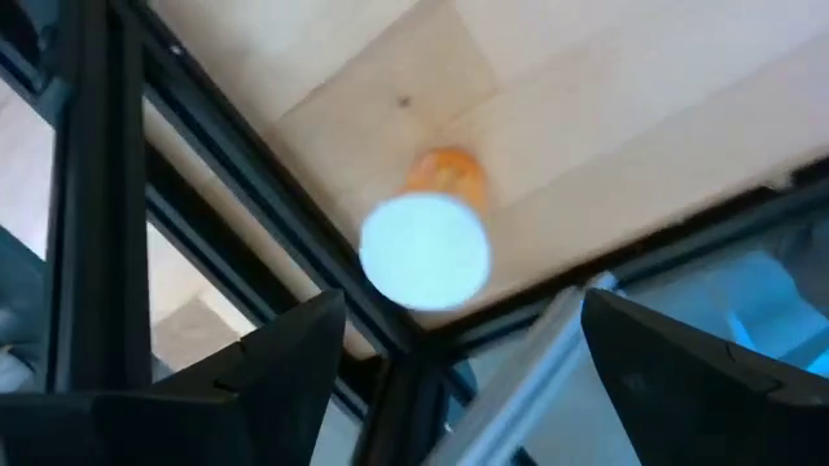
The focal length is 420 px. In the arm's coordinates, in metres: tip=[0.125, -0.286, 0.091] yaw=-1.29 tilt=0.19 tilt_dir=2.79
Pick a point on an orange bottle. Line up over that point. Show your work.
Orange bottle: at (434, 233)
Spot straight below the gripper: (460, 248)
Error right in the picture ≈ -0.009 m
Error up in the picture ≈ 0.004 m
Picture right, in the arm's axes = (cos(yaw), sin(yaw)) = (cos(-1.29), sin(-1.29)) = (0.277, -0.961)
Picture up, in the arm's axes = (-sin(yaw), cos(yaw)) = (0.961, 0.277)
Move = error right * picture right + error up * picture up = -0.009 * (0.277, -0.961) + 0.004 * (0.961, 0.277) = (0.001, 0.010) m
Target = tip + move = (0.125, -0.286) + (0.001, 0.010) = (0.126, -0.276) m
Distance to move = sqrt(0.001^2 + 0.010^2) = 0.010 m
Lined up before the move (within 0.02 m)? 0.010 < 0.02, so yes
